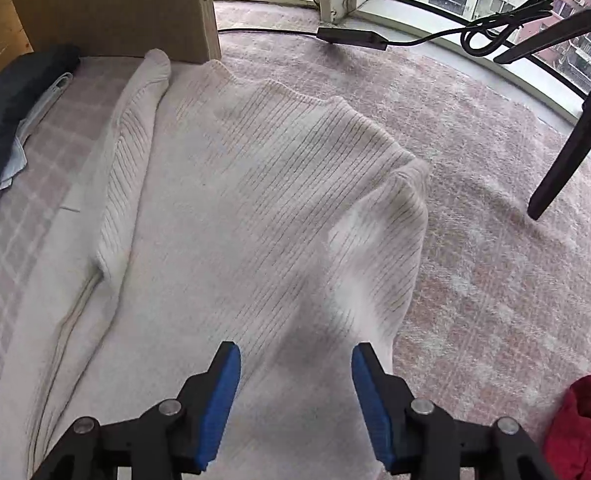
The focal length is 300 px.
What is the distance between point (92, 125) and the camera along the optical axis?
0.257 metres

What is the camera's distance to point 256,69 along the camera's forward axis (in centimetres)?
24.8

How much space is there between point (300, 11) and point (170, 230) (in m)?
0.287

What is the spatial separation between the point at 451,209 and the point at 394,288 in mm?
73

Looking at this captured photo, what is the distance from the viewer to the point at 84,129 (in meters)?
0.256

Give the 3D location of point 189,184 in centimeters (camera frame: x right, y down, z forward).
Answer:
(-7.7, -4.2, 21.2)

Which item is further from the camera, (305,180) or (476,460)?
(305,180)

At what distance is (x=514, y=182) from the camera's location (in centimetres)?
18.6

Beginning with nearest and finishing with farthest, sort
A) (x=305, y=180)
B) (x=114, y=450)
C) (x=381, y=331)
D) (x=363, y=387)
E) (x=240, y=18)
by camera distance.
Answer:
(x=114, y=450)
(x=363, y=387)
(x=381, y=331)
(x=305, y=180)
(x=240, y=18)

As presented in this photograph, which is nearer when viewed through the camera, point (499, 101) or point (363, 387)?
point (363, 387)

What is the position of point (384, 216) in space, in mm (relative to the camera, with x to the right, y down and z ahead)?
(50, -14, 166)

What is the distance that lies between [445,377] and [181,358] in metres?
0.162

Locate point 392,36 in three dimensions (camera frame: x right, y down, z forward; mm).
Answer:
(98, -211, 248)

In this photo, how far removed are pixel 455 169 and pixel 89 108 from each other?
37.0cm

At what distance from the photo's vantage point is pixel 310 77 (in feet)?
0.777

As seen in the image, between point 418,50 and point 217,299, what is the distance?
289mm

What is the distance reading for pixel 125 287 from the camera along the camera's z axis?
0.628 feet

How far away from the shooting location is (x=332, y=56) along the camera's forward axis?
0.245 metres

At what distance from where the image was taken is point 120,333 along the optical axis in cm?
18.0

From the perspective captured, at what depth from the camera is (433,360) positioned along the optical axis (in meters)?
0.154

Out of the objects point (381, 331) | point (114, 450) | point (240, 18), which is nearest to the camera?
point (114, 450)

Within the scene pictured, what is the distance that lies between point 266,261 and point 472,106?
0.216 metres

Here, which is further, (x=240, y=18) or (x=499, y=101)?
(x=240, y=18)
